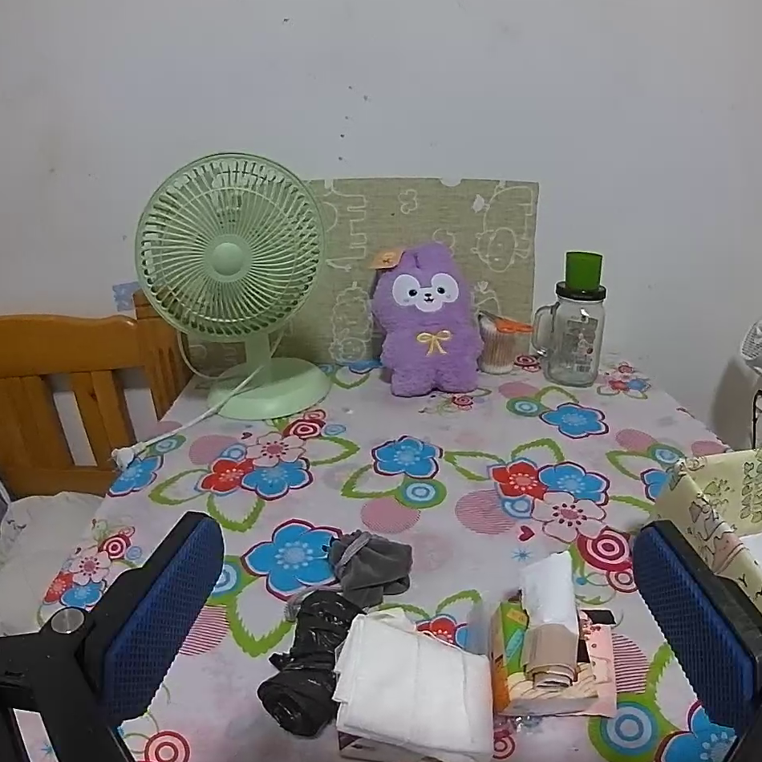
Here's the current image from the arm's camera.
Would a robot that picked up the folded white cloth @ x=416, y=693 and carried it to the green desk fan need to move it farther from the camera or closer to the camera? Farther.
Is the wooden bed headboard @ x=10, y=384 on the right-hand or left-hand side of the grey sock @ x=371, y=565 in this picture? Left.
Consider the green desk fan. Is the wooden bed headboard @ x=10, y=384 to its right or its left in the image? Left.
Relative to the folded white cloth @ x=416, y=693, is the green lid farther from or closer to the camera? Farther.
